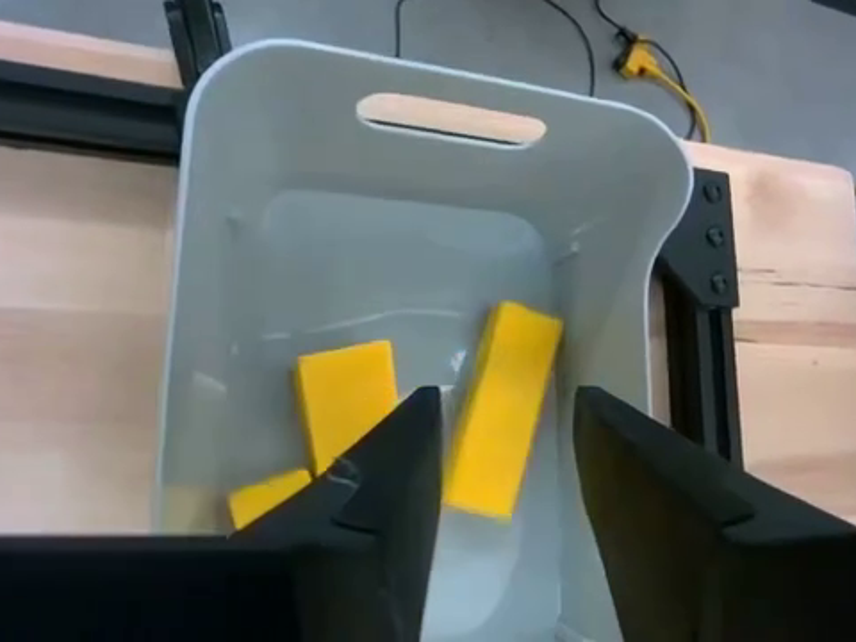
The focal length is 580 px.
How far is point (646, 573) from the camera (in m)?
0.077
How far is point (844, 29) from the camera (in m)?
1.631
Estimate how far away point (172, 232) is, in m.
0.198
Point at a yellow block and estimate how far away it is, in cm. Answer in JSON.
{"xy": [523, 330], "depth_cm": 21.3}
